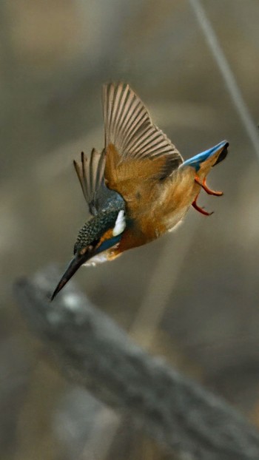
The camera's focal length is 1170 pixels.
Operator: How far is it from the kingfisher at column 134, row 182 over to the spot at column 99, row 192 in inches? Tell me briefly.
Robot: Estimated: 1.6 inches.
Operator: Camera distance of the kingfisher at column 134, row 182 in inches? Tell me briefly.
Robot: About 32.8 inches.
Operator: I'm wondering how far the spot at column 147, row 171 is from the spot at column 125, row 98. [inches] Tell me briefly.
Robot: Around 2.2 inches.
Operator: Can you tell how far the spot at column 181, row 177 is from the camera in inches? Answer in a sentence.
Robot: I'd estimate 30.5 inches.
